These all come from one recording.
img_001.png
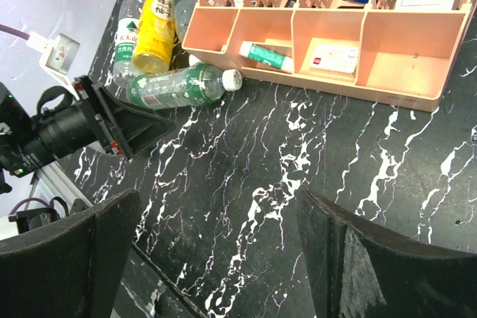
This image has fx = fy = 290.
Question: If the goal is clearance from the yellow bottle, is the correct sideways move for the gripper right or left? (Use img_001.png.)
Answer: right

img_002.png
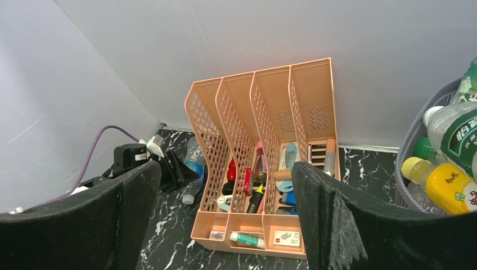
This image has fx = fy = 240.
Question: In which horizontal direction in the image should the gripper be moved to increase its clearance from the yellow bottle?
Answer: left

